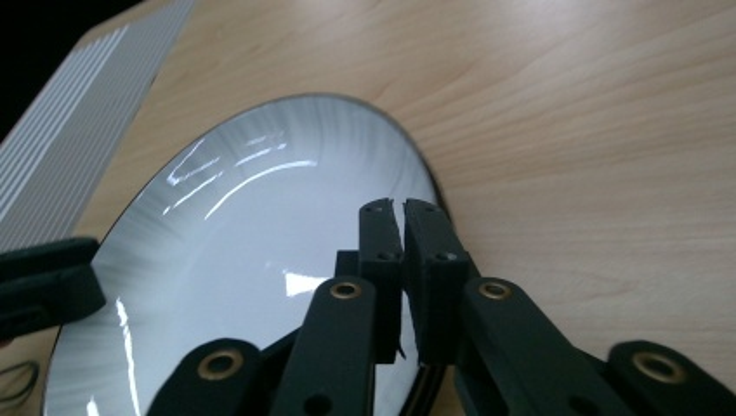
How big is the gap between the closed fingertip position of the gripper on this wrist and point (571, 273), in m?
0.073

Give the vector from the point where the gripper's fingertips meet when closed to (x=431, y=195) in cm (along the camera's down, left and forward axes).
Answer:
(-1.1, -1.2, 1.2)

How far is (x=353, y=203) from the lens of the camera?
6.72 inches

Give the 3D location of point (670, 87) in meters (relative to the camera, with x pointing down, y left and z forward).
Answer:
(-0.050, -0.126, 0.155)

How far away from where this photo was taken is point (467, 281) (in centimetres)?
7.4

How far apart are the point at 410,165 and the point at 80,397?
173mm

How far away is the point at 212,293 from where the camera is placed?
0.635 feet

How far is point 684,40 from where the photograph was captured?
16.3cm

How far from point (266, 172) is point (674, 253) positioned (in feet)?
0.579

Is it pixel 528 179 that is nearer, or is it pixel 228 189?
pixel 528 179

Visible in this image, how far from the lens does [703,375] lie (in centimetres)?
5.3

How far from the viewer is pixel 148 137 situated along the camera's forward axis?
33.9 centimetres

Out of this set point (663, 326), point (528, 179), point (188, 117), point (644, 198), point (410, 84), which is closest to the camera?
point (663, 326)

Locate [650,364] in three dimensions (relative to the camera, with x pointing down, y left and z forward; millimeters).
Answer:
(23, -41, 55)

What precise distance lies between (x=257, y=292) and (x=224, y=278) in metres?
0.024

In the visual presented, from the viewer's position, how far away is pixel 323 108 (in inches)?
6.95

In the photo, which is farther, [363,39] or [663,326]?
[363,39]

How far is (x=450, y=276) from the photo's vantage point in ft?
0.241

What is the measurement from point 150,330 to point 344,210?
0.385 ft

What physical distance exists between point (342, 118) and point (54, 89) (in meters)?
0.602

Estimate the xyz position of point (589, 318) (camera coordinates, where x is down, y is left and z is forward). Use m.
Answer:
(0.038, -0.076, 0.128)

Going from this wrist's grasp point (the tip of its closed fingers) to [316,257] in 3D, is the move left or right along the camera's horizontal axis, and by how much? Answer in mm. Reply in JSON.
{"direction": "left", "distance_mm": 32}

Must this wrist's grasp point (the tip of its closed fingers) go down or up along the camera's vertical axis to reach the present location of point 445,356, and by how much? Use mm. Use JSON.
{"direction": "down", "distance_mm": 24}

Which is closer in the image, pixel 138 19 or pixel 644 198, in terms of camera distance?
pixel 644 198

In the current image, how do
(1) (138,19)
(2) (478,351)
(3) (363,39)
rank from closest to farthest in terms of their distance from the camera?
(2) (478,351) → (3) (363,39) → (1) (138,19)

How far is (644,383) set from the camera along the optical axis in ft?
0.170

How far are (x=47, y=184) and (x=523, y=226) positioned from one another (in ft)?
1.493
